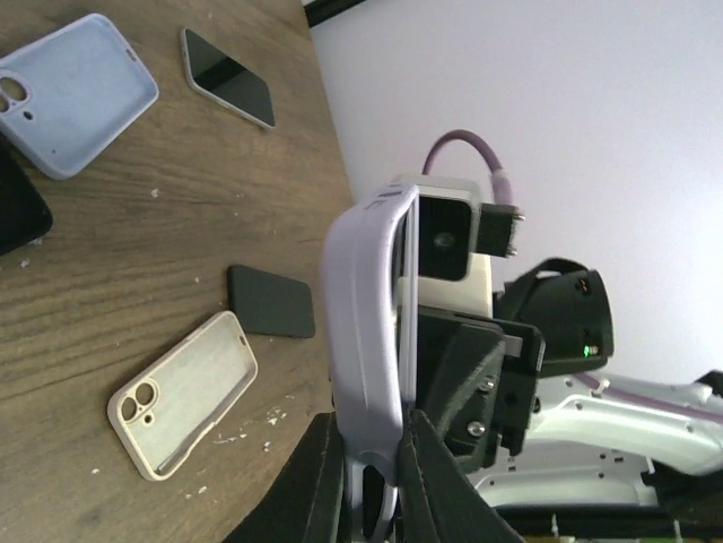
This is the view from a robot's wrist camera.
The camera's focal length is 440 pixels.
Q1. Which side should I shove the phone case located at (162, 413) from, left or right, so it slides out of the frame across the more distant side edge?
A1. left

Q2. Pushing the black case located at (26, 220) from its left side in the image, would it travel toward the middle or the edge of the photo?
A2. the middle

